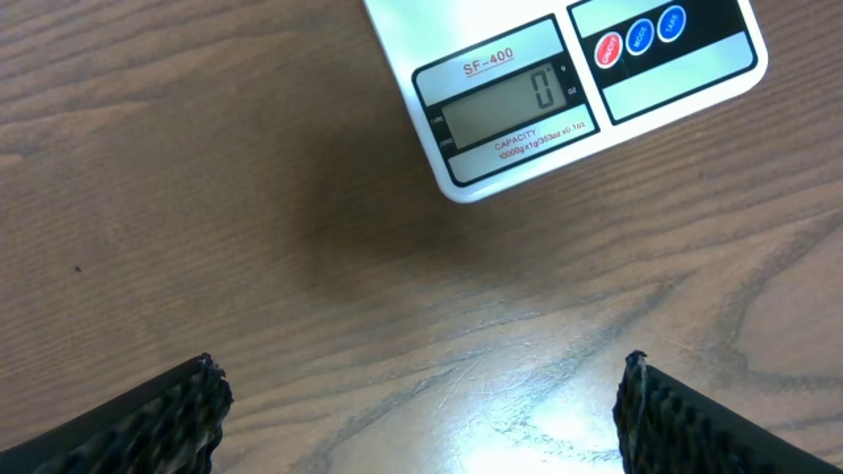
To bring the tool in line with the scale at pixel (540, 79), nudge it right.
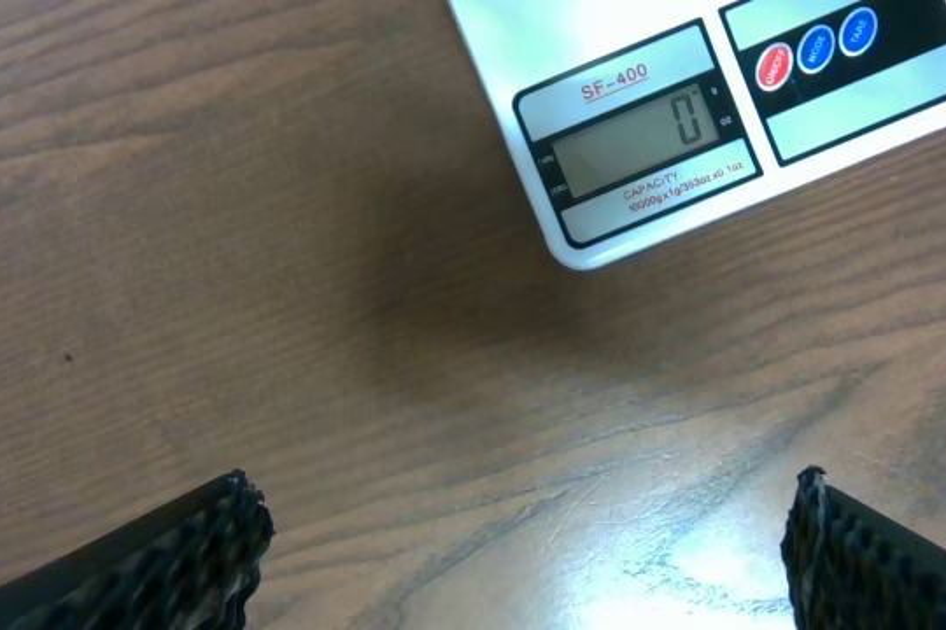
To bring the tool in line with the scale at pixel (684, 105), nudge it right.
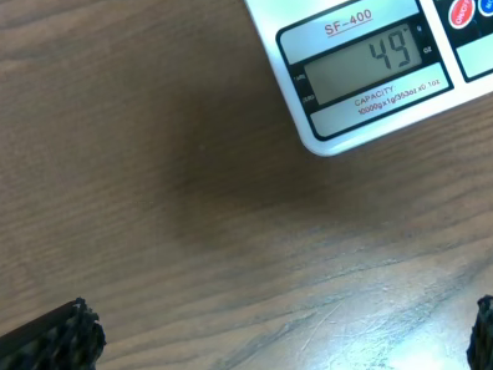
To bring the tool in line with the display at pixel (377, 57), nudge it right.
